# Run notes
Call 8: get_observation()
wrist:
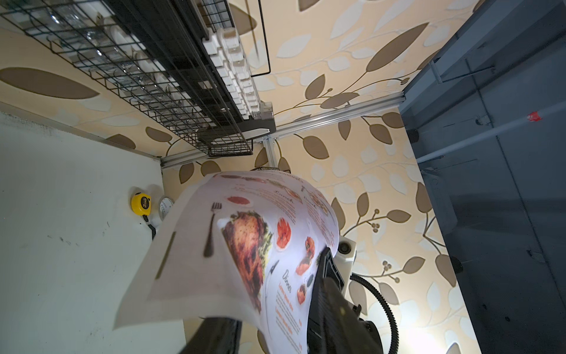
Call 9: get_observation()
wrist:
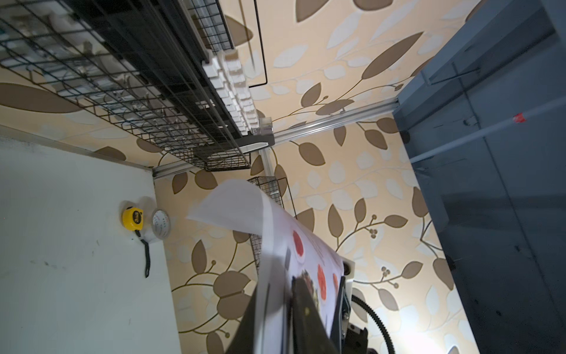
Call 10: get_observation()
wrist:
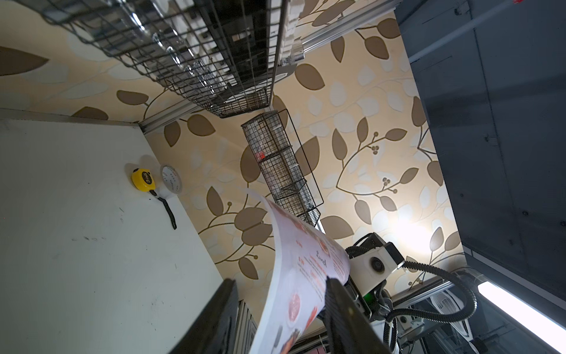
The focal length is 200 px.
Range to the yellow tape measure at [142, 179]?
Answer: 51.5 cm.
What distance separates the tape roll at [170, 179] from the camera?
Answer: 60.1 cm.
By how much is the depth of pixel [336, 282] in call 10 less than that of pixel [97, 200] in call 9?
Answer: 39.1 cm.
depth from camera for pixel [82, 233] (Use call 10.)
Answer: 35.5 cm.
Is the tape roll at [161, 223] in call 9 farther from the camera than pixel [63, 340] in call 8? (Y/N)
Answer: Y.
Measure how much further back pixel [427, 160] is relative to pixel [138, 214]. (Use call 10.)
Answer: 28.3 cm.
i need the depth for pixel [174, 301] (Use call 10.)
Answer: 48.7 cm.
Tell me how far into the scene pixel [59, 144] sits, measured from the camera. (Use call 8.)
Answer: 41.3 cm.
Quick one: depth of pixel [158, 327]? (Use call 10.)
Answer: 41.7 cm.
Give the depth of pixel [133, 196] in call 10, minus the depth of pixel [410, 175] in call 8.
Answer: -23.9 cm.
